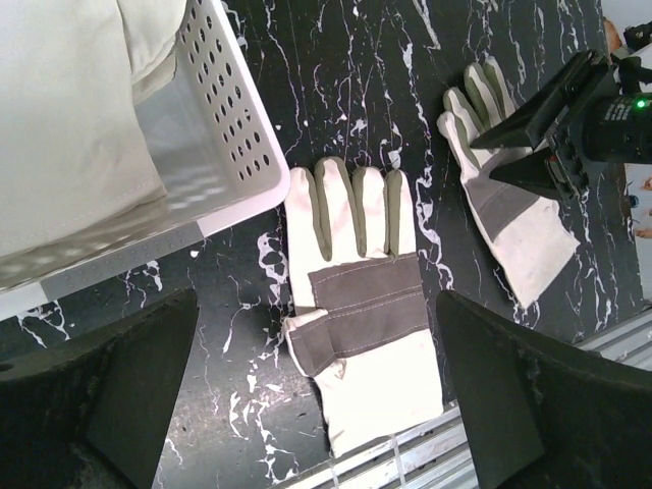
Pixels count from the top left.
### If I wanted my jaws lined up with the glove @ x=359, y=336, how far would I slide sideways? Tell me briefly.
0.035 metres right.

### How far away is the basket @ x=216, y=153 from the hand's fingertips? Tell me briefly.
Looks like 0.196 metres.

### How deep is the glove @ x=359, y=336 relative to the fingertips, in the gripper's pointing direction? Answer in a sentence.
The glove @ x=359, y=336 is 0.081 metres ahead.

